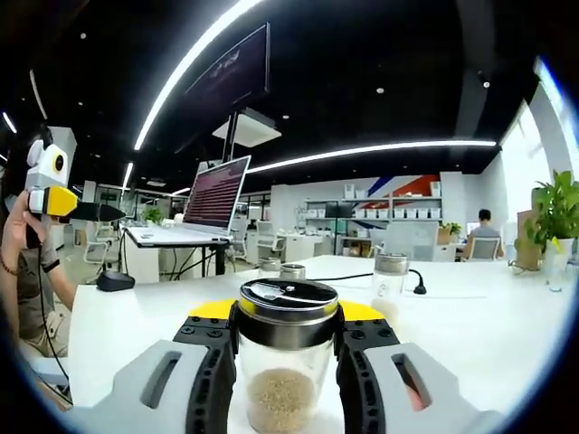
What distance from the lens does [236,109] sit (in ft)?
1.619

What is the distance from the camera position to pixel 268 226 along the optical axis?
3.859 meters

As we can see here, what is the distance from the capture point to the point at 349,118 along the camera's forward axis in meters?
2.877

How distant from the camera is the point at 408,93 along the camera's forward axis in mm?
1929

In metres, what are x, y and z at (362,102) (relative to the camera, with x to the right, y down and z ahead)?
(1.139, -1.750, 2.394)

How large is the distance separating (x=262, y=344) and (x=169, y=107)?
11.373 ft

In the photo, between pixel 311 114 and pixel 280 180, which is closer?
pixel 311 114

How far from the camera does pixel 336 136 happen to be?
11.730 feet

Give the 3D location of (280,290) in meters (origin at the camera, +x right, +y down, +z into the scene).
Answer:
(-0.004, 0.040, 0.096)

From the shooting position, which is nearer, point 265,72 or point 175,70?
point 265,72

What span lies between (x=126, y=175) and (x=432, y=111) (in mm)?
6969

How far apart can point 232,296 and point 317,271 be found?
397 millimetres

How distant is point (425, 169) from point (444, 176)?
0.609 meters

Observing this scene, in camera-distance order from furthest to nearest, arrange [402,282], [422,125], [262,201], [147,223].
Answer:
[262,201]
[422,125]
[147,223]
[402,282]

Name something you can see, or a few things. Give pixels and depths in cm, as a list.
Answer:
- upright seasoning bottle [286, 362]: 7.4 cm

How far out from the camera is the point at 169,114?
97.38 inches

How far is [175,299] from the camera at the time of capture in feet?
1.000

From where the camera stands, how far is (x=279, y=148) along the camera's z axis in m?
4.214
